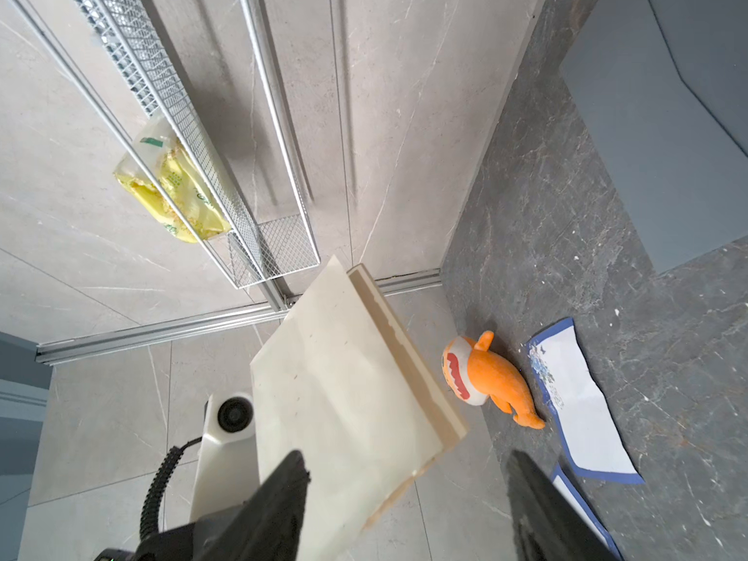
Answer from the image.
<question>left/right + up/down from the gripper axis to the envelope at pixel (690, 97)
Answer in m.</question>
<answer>Right: 0.192 meters, up: 0.091 meters.</answer>
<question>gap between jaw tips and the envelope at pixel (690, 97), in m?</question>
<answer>Approx. 0.289 meters.</answer>
